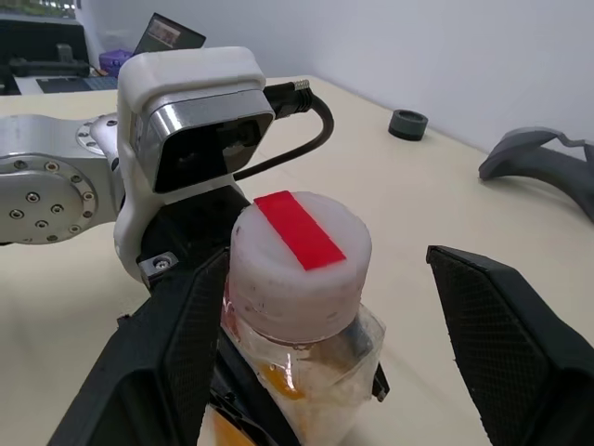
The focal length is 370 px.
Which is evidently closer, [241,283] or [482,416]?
[482,416]

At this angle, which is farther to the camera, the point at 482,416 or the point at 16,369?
the point at 16,369

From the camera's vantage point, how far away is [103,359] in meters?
0.06

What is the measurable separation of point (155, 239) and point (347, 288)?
0.321ft

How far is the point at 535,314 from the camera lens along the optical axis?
0.07 metres

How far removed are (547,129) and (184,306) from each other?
1.890 feet

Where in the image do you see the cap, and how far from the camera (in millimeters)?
[300, 248], 106 millimeters

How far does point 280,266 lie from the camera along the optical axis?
0.332 feet

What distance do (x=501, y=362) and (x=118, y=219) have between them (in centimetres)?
16.0

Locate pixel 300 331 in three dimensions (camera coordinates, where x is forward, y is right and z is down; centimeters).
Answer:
(10.7, 0.2, 3.2)

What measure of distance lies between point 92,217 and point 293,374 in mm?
167

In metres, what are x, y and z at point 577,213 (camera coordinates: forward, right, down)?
(0.514, 0.404, -0.015)

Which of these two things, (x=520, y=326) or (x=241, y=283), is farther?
(x=241, y=283)

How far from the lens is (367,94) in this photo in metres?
0.82

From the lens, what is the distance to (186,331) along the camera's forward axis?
0.222 feet

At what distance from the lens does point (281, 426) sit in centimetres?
11.7

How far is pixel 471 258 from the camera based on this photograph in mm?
86

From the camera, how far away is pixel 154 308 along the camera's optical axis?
69mm
